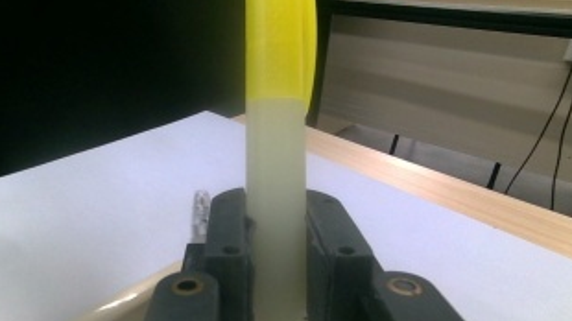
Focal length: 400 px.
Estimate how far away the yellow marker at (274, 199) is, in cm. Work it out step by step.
Real size ≈ 1.3 cm
Endpoints: (249, 199), (306, 199)
Apparent size = 306 − 249 = 57 px
Distance from the camera = focal length × real size / apparent size = 400 × 1.3 / 57 = 9.1 cm
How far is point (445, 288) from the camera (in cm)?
27.4
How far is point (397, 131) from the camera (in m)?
1.587
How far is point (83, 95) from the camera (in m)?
0.709
